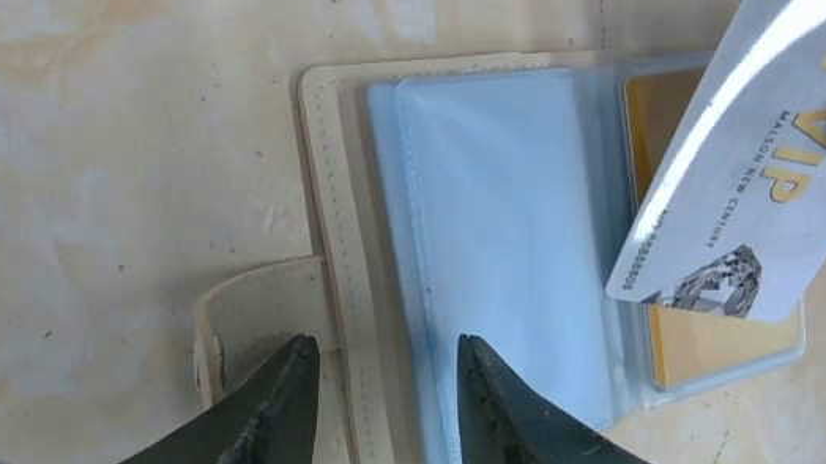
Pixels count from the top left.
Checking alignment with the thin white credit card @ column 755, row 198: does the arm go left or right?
Right
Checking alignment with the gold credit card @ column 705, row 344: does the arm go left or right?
Right
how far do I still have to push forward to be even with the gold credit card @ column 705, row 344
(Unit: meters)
0.027 meters
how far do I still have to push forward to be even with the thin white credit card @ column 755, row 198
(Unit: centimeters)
3.8 centimeters
